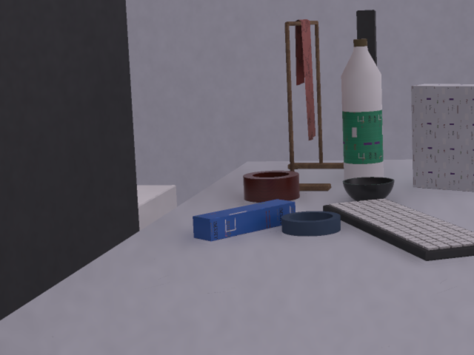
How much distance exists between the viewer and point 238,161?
5362 millimetres

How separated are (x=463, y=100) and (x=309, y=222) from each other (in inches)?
20.76

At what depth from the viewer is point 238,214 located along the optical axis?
1.706 meters

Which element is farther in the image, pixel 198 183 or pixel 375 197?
pixel 198 183

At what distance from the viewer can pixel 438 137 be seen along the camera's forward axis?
2.059 metres

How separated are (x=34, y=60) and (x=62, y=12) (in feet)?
0.634

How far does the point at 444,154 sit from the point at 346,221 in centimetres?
39.1

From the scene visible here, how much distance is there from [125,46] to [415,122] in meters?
0.896

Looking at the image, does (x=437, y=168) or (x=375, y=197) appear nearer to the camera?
(x=375, y=197)

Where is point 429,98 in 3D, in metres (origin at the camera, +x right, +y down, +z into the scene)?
(0.393, -0.161, 2.061)

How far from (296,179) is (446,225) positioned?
0.467 m

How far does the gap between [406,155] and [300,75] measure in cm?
257.2

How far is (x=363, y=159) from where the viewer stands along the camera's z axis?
2205 mm

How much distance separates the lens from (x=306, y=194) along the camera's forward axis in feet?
6.862

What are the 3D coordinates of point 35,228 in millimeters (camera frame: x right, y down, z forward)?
(-420, 105, 2095)

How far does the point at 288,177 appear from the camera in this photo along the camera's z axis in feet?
6.613

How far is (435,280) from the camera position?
135.9 cm

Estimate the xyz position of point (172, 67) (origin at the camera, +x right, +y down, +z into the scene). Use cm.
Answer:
(-35.7, -60.6, 554.8)

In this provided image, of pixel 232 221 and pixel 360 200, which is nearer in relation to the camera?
pixel 232 221

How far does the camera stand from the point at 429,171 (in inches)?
82.03

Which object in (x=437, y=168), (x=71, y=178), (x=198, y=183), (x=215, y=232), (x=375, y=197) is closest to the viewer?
(x=215, y=232)

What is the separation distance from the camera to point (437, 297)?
4.186 feet

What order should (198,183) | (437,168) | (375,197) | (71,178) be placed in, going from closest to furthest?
1. (375,197)
2. (437,168)
3. (71,178)
4. (198,183)
